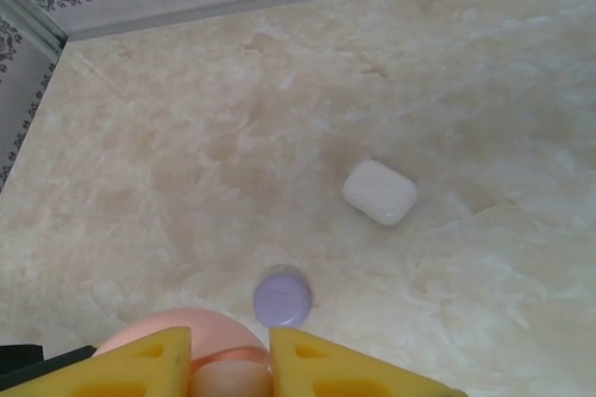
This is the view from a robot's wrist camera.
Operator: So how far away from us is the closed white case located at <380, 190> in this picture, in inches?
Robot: About 15.6 inches
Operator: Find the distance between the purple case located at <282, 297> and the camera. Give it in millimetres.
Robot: About 394 millimetres
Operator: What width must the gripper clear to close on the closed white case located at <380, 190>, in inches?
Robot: About 2.3 inches
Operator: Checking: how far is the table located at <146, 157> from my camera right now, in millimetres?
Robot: About 567 millimetres
